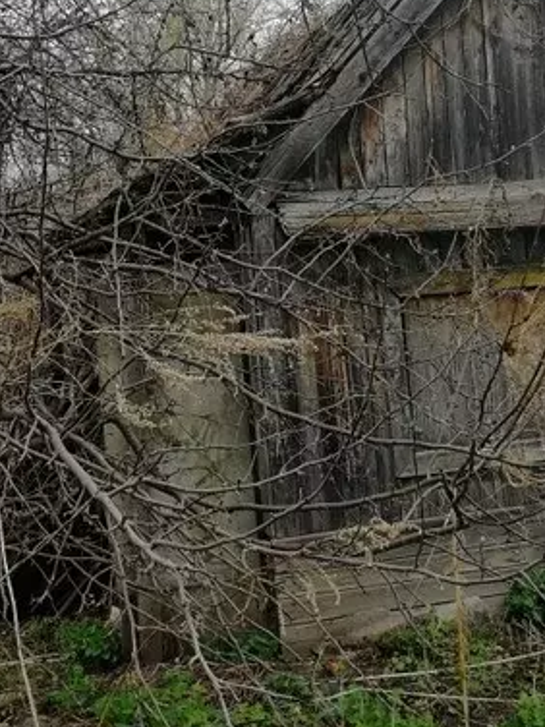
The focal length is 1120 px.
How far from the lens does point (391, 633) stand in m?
7.35

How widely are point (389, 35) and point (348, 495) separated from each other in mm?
2919

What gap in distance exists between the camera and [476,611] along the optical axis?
7.76 meters

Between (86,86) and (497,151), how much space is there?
3566 millimetres

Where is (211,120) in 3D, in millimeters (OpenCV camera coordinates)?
(-368, -1484, 6739)

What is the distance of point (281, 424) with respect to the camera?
684 cm

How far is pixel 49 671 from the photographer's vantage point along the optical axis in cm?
719

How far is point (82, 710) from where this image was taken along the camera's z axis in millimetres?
6356

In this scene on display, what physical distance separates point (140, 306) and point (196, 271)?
134 cm

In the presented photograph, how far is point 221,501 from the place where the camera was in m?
6.63

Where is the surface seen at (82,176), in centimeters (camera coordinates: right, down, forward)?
(-92, -90, 533)

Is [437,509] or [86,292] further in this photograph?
[437,509]

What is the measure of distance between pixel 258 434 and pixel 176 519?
352 centimetres

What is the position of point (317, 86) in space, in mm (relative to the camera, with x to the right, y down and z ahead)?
(286, -1708, 6801)

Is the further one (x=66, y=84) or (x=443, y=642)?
(x=443, y=642)

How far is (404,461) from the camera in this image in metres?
7.49

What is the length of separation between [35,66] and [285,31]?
13.0ft

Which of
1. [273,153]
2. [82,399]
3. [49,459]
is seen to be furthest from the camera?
[273,153]

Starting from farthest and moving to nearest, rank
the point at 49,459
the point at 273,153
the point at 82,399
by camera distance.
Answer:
the point at 273,153
the point at 82,399
the point at 49,459

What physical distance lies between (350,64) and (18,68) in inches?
139

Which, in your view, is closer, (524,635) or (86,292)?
(86,292)

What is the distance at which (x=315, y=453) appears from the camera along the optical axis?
698cm

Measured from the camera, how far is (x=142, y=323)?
5.46 metres
